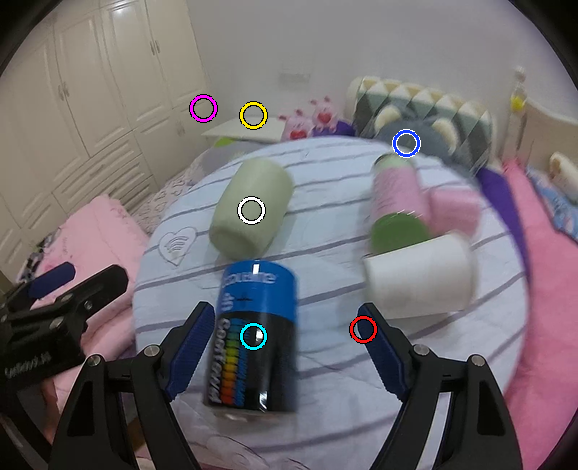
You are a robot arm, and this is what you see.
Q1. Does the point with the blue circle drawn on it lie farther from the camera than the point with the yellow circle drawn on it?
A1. No.

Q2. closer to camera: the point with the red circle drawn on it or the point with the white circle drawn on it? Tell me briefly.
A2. The point with the red circle drawn on it.

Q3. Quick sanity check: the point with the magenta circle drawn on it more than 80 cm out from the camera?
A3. Yes.

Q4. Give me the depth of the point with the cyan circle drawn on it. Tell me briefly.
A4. 12.6 cm from the camera.

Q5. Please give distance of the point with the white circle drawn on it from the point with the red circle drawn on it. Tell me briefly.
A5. Close to 15.2 cm.

